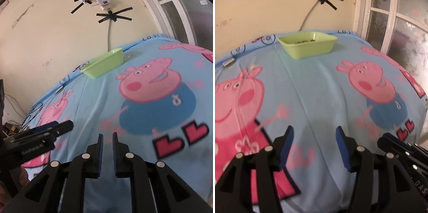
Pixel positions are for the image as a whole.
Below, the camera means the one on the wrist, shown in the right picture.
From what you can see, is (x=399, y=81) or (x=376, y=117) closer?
(x=376, y=117)

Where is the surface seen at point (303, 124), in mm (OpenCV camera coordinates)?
(-27, 26, 151)

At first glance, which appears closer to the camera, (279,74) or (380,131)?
(380,131)

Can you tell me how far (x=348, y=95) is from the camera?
195 millimetres

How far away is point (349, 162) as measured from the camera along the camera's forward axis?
6.7 cm

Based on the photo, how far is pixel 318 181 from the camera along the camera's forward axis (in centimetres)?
10.4

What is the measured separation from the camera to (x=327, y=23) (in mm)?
455

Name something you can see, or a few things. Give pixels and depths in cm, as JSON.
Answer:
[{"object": "cartoon-pig blanket", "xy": [313, 92], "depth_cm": 19.3}, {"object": "green tray", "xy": [308, 47], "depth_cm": 24.6}]

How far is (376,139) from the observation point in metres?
0.147

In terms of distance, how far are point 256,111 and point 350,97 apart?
17.4 cm

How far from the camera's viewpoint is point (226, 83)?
8.00 inches

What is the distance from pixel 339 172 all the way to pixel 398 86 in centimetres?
27.0

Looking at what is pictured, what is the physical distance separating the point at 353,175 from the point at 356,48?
1.434 ft

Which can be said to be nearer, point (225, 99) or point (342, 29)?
point (225, 99)

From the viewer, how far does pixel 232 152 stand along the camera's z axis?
0.347 feet

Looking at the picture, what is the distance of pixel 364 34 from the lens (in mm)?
533

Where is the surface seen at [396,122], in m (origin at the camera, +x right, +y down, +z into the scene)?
(0.155, 0.032, 0.169)

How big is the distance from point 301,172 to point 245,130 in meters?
0.109
